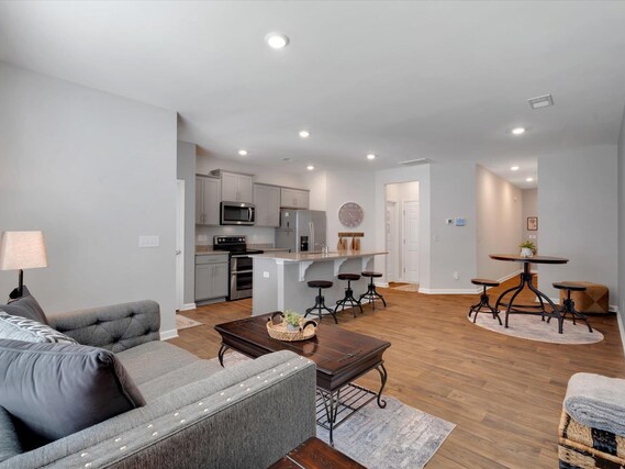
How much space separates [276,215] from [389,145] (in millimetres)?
2947

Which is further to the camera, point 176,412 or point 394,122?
point 394,122

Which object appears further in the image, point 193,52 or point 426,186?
point 426,186

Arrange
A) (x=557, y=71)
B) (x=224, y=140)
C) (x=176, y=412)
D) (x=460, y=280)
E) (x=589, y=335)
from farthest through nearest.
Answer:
(x=460, y=280)
(x=224, y=140)
(x=589, y=335)
(x=557, y=71)
(x=176, y=412)

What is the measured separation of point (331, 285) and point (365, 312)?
3.39 ft

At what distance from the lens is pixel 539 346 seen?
371 centimetres

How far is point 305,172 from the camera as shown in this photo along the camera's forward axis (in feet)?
26.6

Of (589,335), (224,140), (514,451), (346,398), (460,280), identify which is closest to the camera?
(514,451)

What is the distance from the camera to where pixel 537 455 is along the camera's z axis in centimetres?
192

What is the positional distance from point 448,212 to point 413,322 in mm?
2994

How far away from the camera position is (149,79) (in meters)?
2.98

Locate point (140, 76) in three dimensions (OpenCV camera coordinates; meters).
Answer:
(-1.56, -1.43, 2.92)

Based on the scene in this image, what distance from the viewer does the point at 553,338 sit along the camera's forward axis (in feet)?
13.0

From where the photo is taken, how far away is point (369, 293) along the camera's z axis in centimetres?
569

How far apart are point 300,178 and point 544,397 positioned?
6.61 metres

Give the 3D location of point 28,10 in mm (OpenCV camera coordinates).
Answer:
(-1837, -1446, 2064)

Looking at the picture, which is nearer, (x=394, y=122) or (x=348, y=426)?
(x=348, y=426)

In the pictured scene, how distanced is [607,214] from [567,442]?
5.32 m

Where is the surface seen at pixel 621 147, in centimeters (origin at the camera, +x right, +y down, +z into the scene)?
(403, -113, 441)

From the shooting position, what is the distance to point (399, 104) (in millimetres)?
3658

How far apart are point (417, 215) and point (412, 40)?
625cm

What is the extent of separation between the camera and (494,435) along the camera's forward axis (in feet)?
6.88

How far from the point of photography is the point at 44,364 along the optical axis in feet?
3.01
